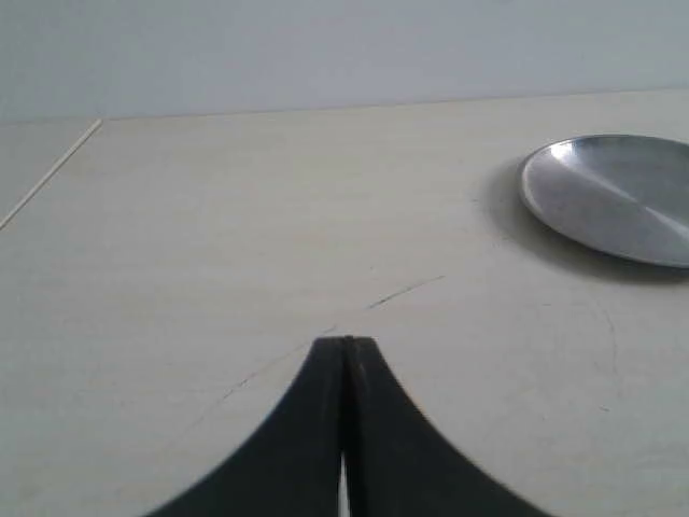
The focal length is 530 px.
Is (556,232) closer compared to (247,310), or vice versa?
(247,310)

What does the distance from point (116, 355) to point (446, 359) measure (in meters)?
0.218

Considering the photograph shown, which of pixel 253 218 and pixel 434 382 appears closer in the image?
pixel 434 382

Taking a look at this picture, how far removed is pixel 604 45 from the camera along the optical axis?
2.061 ft

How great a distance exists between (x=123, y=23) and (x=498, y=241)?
49.3 cm

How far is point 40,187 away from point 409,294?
0.417 meters

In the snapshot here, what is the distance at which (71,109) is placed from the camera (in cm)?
68.8

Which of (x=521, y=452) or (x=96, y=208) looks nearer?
(x=521, y=452)

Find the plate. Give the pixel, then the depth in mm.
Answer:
(613, 195), 463 mm

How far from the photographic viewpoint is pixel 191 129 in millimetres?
658

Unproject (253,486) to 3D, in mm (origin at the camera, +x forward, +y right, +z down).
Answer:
(64, -11, 30)

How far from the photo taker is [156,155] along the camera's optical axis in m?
0.605

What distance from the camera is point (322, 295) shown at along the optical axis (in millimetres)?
390

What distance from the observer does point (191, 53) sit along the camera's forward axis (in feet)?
2.097

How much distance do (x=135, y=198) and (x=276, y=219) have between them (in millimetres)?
155

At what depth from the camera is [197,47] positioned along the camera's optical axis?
635mm

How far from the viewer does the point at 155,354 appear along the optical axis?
0.356m

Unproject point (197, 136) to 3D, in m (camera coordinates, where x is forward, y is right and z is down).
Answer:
(0.642, -0.175, -0.119)
